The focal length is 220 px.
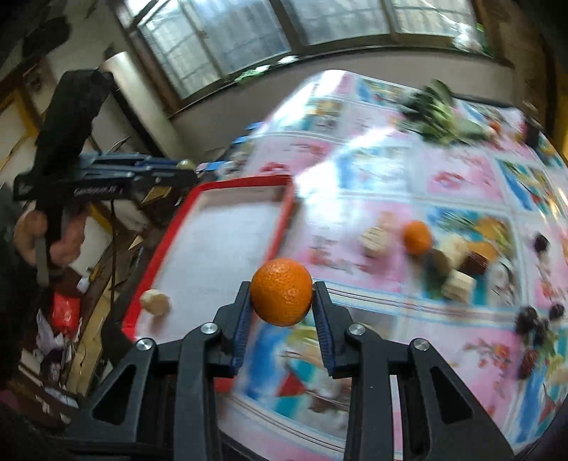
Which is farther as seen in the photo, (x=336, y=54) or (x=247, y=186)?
(x=336, y=54)

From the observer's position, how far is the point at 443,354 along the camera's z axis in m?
0.128

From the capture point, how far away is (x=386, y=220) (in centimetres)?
24.2

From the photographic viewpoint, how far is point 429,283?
17.5 cm

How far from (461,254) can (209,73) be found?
207.0 centimetres

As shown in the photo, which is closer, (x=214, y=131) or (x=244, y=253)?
(x=244, y=253)

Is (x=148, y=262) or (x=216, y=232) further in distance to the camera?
(x=148, y=262)

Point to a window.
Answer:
[269,32]

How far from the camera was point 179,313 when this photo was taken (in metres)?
0.259

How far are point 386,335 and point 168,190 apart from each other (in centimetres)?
151.6

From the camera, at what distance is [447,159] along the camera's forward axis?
262mm

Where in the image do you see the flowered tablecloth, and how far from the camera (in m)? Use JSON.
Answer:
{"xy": [458, 184], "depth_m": 0.226}

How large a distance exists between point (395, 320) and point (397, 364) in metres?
0.127

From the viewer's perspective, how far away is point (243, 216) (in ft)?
1.112

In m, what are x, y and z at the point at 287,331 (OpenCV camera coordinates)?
(0.006, 0.097, 0.203)

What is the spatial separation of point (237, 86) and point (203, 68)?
55.3cm

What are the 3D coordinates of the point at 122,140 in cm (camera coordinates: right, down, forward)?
(-127.5, -74.8, 129.0)

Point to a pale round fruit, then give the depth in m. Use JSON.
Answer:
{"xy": [155, 301], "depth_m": 0.252}

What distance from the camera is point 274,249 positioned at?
0.830 feet

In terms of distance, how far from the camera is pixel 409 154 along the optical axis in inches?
11.78

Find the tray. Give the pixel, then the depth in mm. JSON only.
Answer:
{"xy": [216, 244], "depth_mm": 319}
